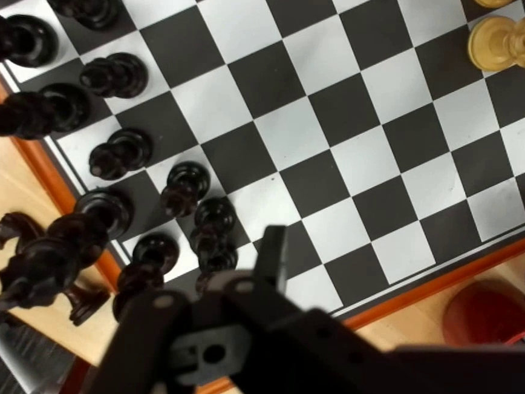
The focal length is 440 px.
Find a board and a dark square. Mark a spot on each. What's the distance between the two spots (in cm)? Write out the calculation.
Board: pixel (409, 155), depth ≈ 31.9 cm
Dark square: pixel (374, 25), depth ≈ 29.2 cm
Difference in the image plane ≈ 8.8 cm
Depth difference = 31.9 - 29.2 = 2.7 cm
Distance = √(difference in the image plane² + depth difference²) = √(8.8² + 2.7²) = 9.2 cm
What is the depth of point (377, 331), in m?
0.38
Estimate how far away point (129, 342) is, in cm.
9.1
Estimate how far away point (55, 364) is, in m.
1.46
